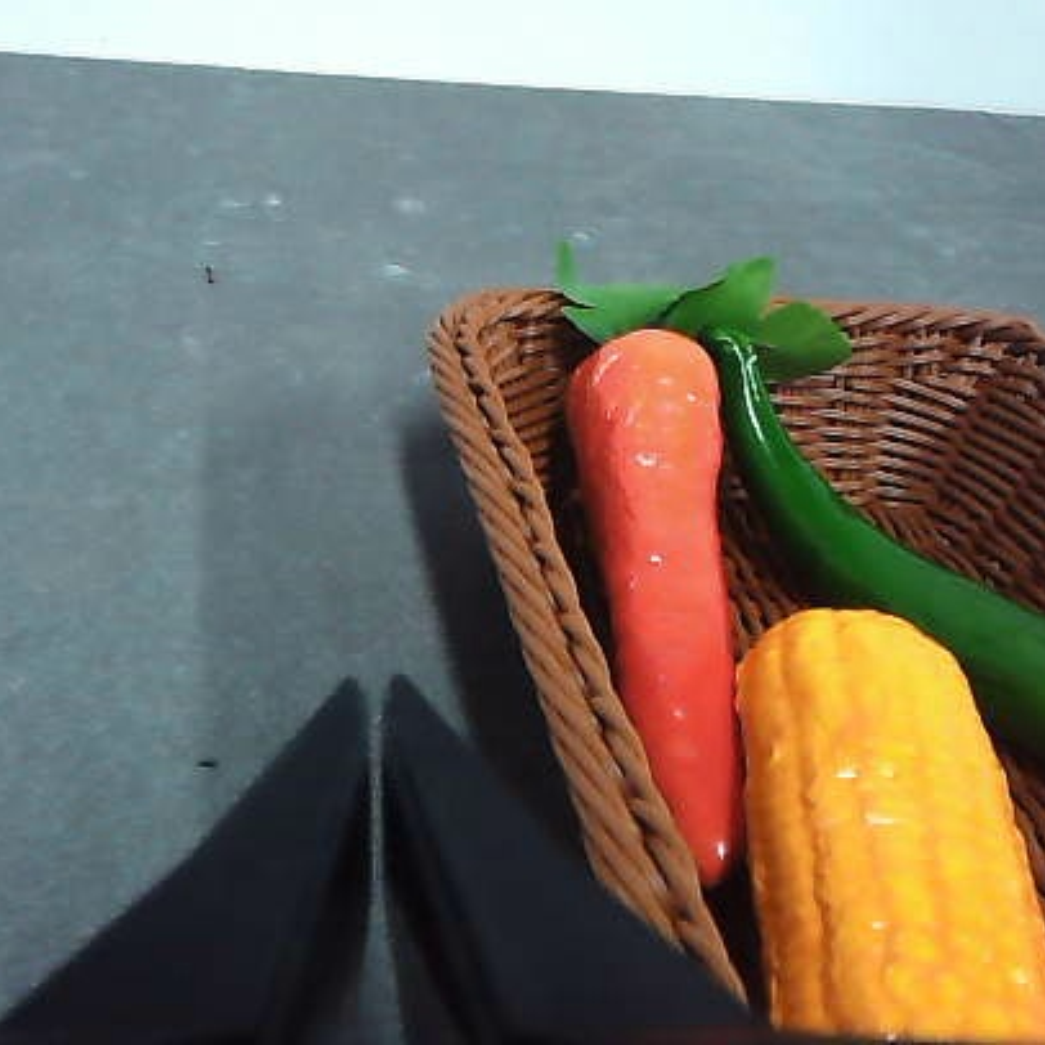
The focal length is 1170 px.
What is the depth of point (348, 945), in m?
0.100
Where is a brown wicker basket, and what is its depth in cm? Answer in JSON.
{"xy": [979, 438], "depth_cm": 35.8}
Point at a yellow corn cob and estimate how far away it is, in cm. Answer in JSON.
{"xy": [891, 878], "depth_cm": 18.9}
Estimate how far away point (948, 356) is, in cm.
36.1
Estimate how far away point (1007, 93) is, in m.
0.807
